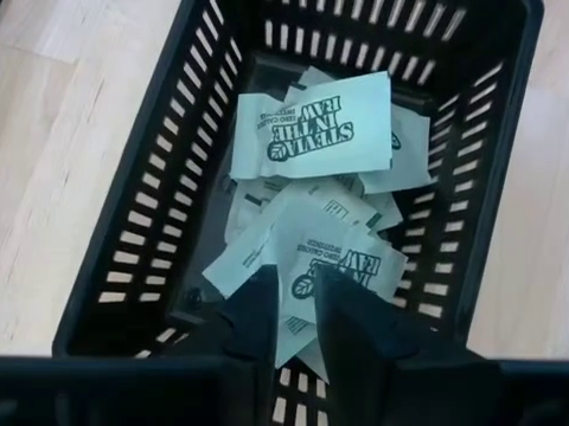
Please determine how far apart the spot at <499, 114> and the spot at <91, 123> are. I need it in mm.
169
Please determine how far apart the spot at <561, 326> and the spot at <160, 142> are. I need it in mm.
171
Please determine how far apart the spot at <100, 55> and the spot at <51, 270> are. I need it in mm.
107
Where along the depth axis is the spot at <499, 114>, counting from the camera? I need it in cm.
12.0
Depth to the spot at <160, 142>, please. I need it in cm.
13.3
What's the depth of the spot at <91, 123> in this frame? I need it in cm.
17.9
